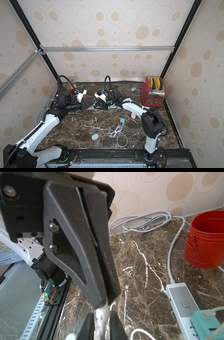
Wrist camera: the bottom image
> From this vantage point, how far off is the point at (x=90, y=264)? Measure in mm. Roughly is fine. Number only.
64
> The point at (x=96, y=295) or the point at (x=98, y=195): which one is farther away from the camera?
point at (x=98, y=195)
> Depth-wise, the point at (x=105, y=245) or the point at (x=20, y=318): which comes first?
point at (x=105, y=245)
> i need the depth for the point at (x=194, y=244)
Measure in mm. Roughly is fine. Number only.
298
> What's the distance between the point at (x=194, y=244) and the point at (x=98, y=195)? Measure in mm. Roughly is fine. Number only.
309
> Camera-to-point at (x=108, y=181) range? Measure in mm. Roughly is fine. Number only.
478
